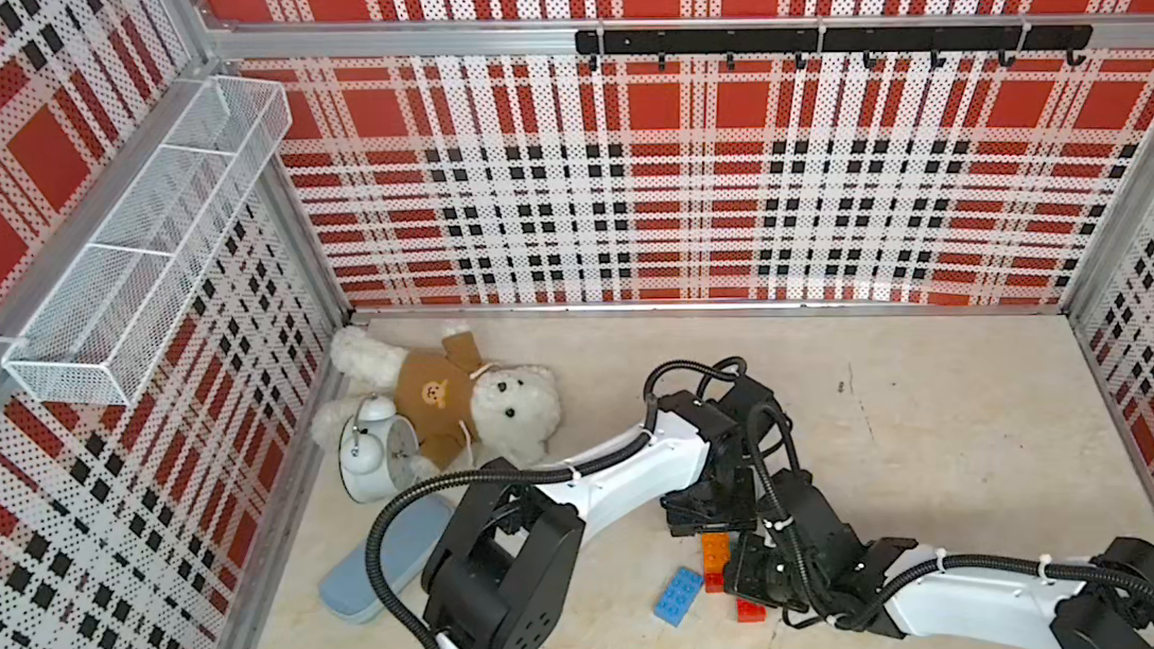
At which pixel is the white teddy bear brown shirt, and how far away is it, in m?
(462, 409), 1.029 m
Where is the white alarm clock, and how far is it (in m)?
(378, 456), 0.928 m
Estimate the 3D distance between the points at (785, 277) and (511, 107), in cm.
50.6
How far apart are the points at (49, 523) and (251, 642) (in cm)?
28.7
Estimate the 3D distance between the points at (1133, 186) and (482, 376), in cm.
93.0
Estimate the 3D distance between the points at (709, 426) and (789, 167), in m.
0.53
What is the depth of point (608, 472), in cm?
60.6
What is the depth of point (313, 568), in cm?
97.1
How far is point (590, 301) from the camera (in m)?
1.28
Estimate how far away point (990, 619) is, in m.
0.56
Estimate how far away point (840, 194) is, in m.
1.13
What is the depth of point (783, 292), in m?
1.27
